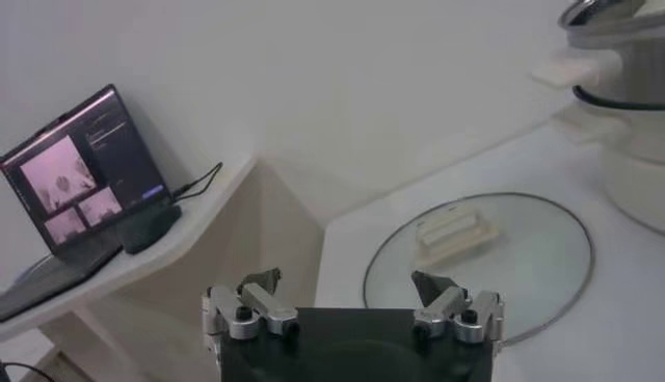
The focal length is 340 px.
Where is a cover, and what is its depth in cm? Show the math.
Pixel: (481, 256)
Edge pixels: (390, 235), (586, 286)
Size in pixels = √((586 - 390)² + (286 - 235)²) = 203 px
Actual size ≈ 27.6 cm
Distance = focal length × actual size / size in pixels = 340 × 27.6 / 203 = 46.2 cm
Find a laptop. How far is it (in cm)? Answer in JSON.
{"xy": [83, 171], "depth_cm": 71.1}
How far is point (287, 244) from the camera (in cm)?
78.3
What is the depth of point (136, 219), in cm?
49.4
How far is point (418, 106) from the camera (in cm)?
63.7
